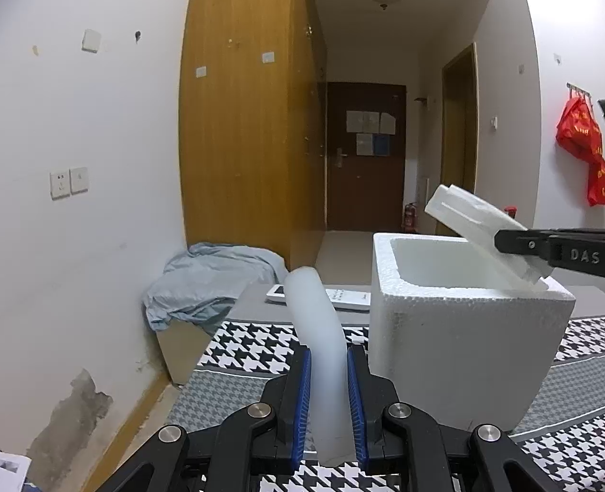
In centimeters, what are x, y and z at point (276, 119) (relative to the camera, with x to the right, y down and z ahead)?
(-13.5, -61.3, 132.9)

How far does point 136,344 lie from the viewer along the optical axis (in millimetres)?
1082

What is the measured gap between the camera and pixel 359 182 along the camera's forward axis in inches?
150.55

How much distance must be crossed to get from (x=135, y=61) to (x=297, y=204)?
1.191 meters

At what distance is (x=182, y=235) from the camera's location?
1.526m

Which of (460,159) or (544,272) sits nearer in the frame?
(544,272)

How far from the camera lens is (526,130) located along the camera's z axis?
116.3cm

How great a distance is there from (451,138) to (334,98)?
5.705 ft

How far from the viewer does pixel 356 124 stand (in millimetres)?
3607

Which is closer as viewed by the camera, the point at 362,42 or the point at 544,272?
the point at 544,272

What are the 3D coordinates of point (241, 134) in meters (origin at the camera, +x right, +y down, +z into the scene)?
(-0.308, -0.556, 1.372)

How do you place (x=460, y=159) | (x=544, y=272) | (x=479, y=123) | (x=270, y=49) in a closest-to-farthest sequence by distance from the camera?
1. (x=544, y=272)
2. (x=270, y=49)
3. (x=479, y=123)
4. (x=460, y=159)

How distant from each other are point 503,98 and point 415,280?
1787mm

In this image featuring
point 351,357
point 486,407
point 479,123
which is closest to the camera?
point 351,357

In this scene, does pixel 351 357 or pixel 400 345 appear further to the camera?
pixel 400 345

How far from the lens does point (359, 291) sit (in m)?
0.532

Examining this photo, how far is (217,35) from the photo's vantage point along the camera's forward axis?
122.1 centimetres

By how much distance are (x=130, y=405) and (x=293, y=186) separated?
1357 millimetres

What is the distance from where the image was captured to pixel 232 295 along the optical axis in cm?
109.1

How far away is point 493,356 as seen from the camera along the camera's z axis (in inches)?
7.31

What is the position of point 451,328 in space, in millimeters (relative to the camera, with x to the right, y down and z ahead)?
(107, 58, 186)

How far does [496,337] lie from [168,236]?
1468mm

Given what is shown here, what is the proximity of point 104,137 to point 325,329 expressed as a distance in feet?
3.794
